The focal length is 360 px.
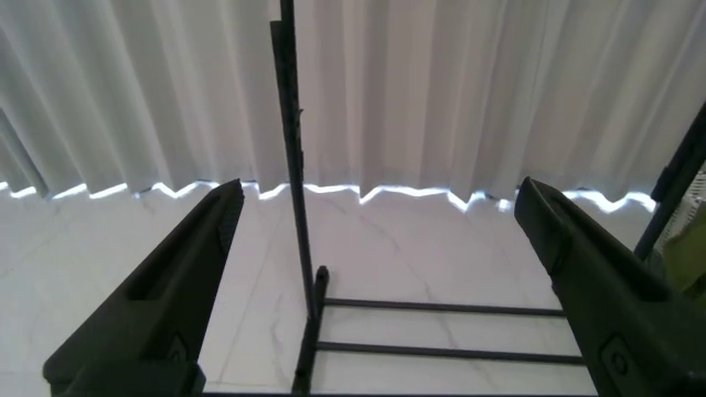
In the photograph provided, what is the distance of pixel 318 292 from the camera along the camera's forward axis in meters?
1.04

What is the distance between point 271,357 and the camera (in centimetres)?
90.8

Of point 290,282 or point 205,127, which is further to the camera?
point 205,127

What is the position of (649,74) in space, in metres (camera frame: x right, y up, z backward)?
(1.036, 0.443, -1.226)

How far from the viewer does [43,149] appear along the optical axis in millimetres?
1441

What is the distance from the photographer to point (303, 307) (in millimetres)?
1037

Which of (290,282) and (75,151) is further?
(75,151)

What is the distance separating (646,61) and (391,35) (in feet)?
2.90

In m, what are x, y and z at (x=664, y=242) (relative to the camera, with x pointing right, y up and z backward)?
(0.564, -0.073, -0.636)

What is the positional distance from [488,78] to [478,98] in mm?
76

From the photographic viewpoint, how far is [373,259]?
1.20 metres

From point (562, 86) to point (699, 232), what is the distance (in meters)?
0.84

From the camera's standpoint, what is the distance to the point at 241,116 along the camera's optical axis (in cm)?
138.2

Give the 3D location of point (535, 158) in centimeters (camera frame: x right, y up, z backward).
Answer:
(74.9, 17.6, -144.3)

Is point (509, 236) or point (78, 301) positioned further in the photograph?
point (509, 236)

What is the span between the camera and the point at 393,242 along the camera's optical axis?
1.28m

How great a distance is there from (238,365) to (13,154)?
136.3 centimetres

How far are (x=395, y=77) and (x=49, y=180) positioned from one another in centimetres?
151.1

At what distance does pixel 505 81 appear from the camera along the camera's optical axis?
49.21 inches

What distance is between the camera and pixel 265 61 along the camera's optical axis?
1271 millimetres

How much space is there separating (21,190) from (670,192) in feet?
7.29
